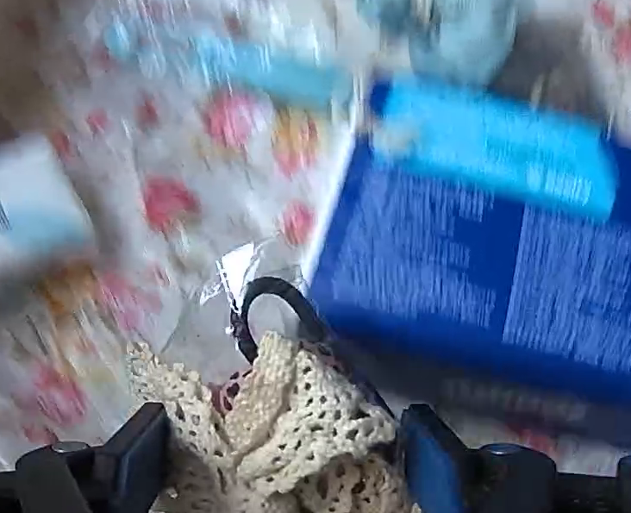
**Is it more than 0.5 m from the camera to pixel (294, 247)? Yes or no?**
no

**Is it more than 0.2 m from the camera to pixel (309, 384)? Yes or no?**
no

**Is it more than 0.5 m from the camera to pixel (391, 114)? Yes or no?**
no

**Is it more than 0.2 m from the camera to pixel (229, 415)? Yes or no?**
no

**Is it more than 0.07 m from the camera to pixel (56, 458)? Yes or no?**
yes

**Is it more than 0.5 m from the camera to pixel (123, 26)? Yes or no?**
no

**Give an estimate of the distance between pixel (309, 384) and pixel (229, 415).**
Roughly 0.017 m.

**What's the 3D distance pixel (611, 40) to pixel (294, 247)?**
Looks like 0.197 m.

